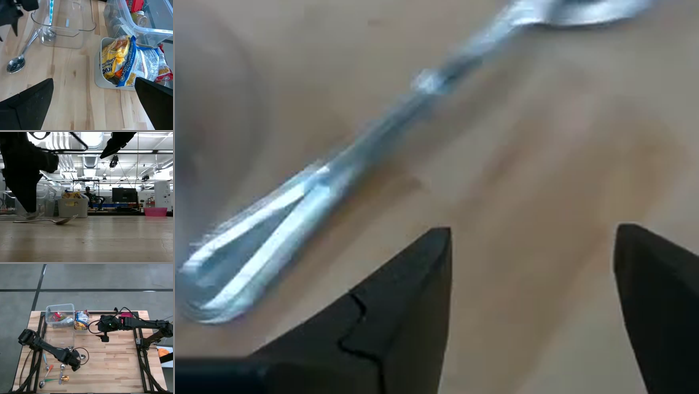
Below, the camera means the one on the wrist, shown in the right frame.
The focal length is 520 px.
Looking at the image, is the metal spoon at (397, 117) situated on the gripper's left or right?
left
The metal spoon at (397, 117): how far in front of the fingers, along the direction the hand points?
roughly 33 millimeters
